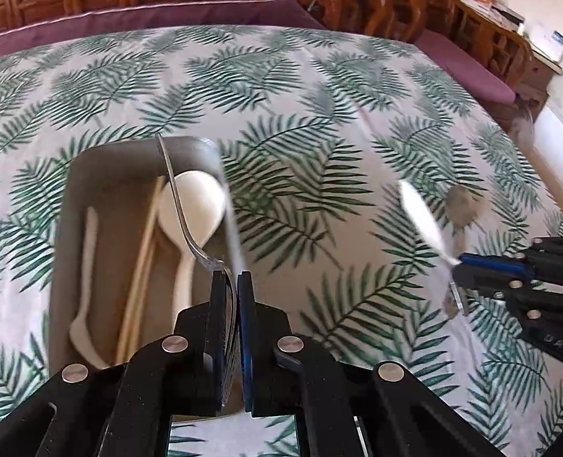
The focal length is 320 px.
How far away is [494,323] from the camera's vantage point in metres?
0.26

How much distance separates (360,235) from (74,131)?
0.33m

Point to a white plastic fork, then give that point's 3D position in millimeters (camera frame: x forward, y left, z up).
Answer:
[87, 264], at (210, 144, -30)

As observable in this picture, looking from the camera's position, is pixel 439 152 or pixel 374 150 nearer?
pixel 374 150

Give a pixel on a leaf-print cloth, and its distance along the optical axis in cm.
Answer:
[338, 96], 42.9 cm

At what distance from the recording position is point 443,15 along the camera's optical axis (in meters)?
1.20

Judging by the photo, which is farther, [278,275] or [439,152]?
[439,152]

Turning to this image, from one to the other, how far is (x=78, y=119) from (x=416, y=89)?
540 mm

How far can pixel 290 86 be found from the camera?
0.42 metres

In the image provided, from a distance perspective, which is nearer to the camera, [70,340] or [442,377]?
[70,340]

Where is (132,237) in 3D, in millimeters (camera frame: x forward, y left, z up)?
(242, 120, -9)

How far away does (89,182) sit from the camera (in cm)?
23.0

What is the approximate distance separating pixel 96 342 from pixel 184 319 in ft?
0.48

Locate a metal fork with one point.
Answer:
(187,233)

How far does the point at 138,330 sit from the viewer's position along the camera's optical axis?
201 millimetres

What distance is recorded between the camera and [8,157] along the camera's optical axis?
0.853 feet

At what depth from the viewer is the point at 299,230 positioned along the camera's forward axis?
0.923 feet

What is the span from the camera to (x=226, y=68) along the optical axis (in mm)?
425

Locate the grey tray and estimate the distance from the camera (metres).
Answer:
(63, 253), 0.177 metres

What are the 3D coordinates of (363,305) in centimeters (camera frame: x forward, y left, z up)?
(25.0, -6.7, -6.2)

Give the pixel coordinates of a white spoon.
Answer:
[199,206]

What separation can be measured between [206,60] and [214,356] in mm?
467
